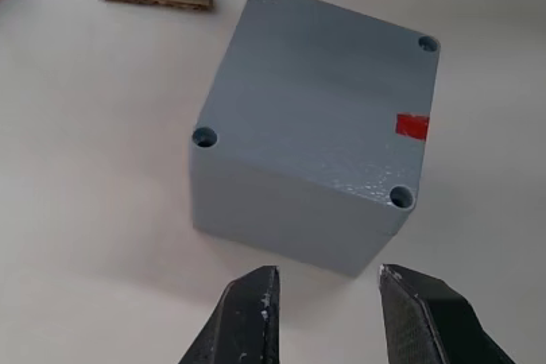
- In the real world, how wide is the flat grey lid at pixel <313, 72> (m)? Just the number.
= 0.068
